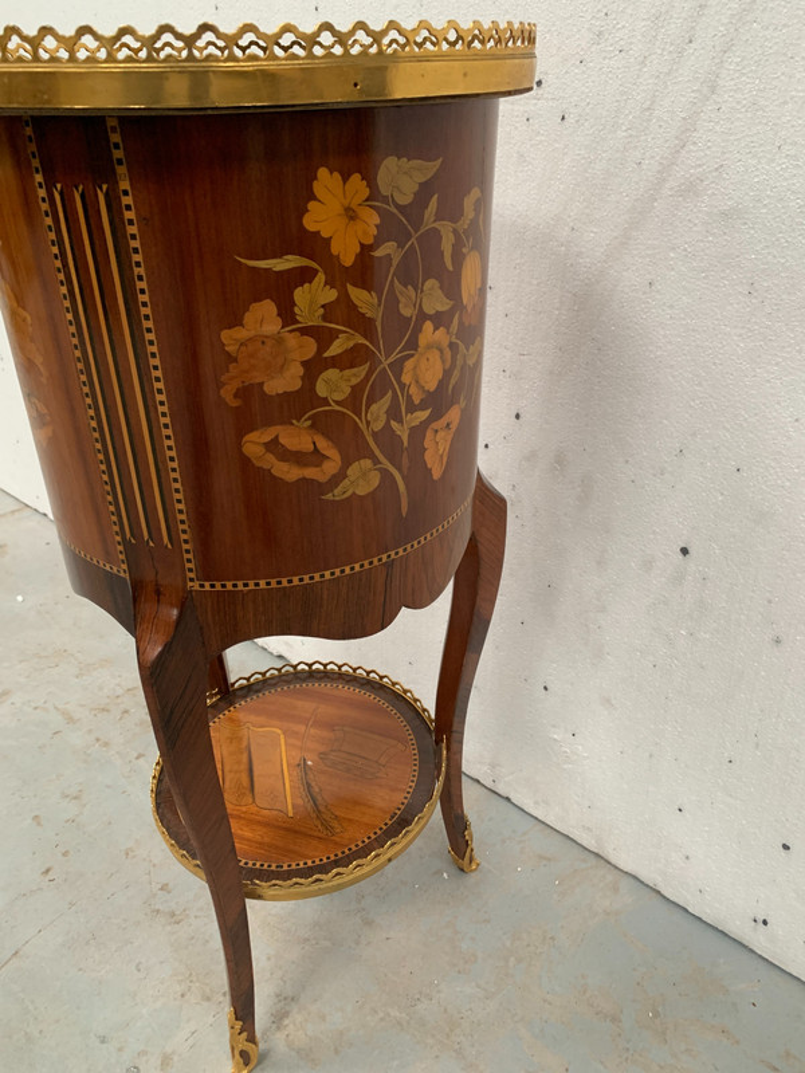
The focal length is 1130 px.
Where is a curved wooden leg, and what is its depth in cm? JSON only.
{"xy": [466, 656], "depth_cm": 99.6}
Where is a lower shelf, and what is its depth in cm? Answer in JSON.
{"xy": [315, 777], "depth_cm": 104.8}
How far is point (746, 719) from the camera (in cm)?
98.6
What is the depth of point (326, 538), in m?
0.74
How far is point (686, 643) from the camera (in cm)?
99.6
